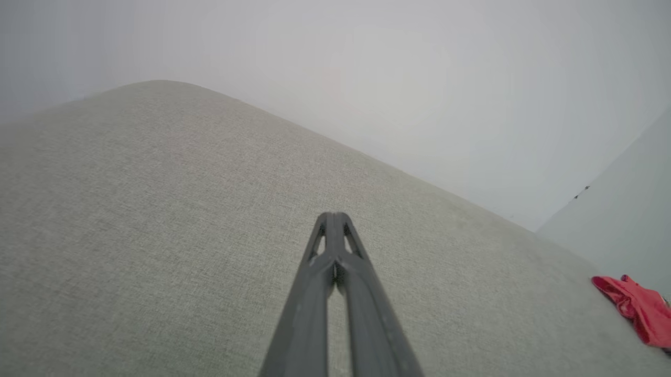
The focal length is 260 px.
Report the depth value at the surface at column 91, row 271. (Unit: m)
0.161 meters
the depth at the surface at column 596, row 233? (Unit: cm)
85.4 centimeters
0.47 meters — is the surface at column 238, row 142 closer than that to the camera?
yes
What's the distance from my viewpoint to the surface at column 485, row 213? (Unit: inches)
18.7 inches
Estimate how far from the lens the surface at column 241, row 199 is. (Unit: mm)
256 millimeters
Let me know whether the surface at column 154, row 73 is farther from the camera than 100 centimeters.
no
